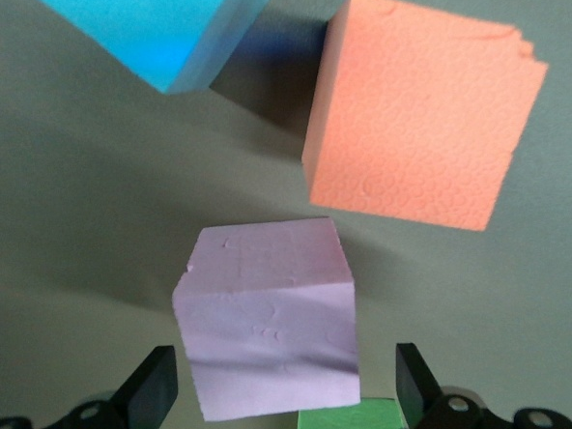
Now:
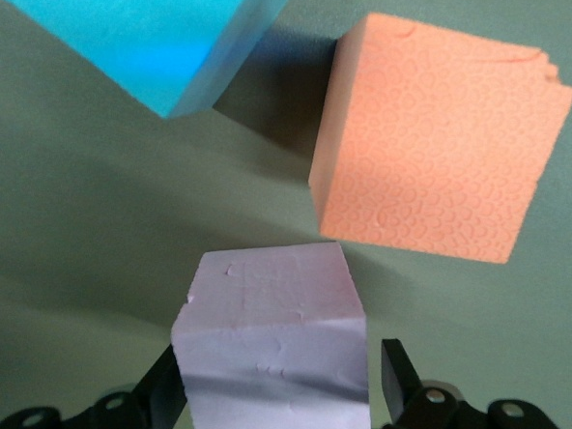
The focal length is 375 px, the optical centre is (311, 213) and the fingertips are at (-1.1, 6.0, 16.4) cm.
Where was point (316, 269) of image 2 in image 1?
[309, 241]
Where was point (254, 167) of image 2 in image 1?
[249, 146]
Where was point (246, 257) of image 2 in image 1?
[243, 232]
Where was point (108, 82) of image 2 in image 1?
[109, 60]
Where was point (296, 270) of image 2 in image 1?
[289, 242]
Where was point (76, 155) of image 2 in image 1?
[79, 134]
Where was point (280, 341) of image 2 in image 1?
[274, 305]
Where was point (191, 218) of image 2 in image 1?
[189, 196]
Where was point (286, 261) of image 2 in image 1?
[281, 234]
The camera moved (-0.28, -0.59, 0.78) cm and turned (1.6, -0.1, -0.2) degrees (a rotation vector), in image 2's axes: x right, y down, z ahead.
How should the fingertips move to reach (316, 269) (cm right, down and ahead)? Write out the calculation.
Same point in image 1: (309, 241)
Lens distortion: small
Without the rotation = (309, 241) rotated by (-1.6, 0.1, 0.2) degrees = (310, 252)
Shift in y = 252 − 269 = -17 px
Pixels from centre = 252 − 213 = 39 px
Depth = (focal length × move down − pixels from centre × move ahead) ÷ shift = (375 × (-0.59) − 39 × 0.78) ÷ (-17) = (-221.25 − 30.42) ÷ (-17) = -251.67 ÷ (-17) = 14.8 cm
Right of the camera = (x − centre x) × depth ÷ focal length = (316 − 311) × 14.8 ÷ 375 = 0.2 cm
Down from the camera = (y − centre y) × depth ÷ focal length = (269 − 213) × 14.8 ÷ 375 = 2.2 cm
Offset = (right, down, depth) − fingertips = (0.2, 2.2, 14.8) − (-1.1, 6.0, 16.4) = (1.3, -3.8, -1.6) cm
Would the fingertips close on that exact spot? no
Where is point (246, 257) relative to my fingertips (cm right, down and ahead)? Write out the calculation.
Same point in image 1: (243, 232)
Lens distortion: small
Without the rotation = (243, 232) rotated by (-1.6, 0.1, 0.2) degrees = (243, 242)
Shift in y = 242 − 257 = -15 px
Pixels from centre = 242 − 213 = 29 px
Depth = (focal length × move down − pixels from centre × move ahead) ÷ shift = (375 × (-0.59) − 29 × 0.78) ÷ (-15) = (-221.25 − 22.62) ÷ (-15) = -243.87 ÷ (-15) = 16.3 cm
Right of the camera = (x − centre x) × depth ÷ focal length = (246 − 311) × 16.3 ÷ 375 = -2.8 cm
Down from the camera = (y − centre y) × depth ÷ focal length = (257 − 213) × 16.3 ÷ 375 = 1.9 cm
Offset = (right, down, depth) − fingertips = (-2.8, 1.9, 16.3) − (-1.1, 6.0, 16.4) = (-1.7, -4.1, -0.1) cm
Would the fingertips close on that exact spot? no
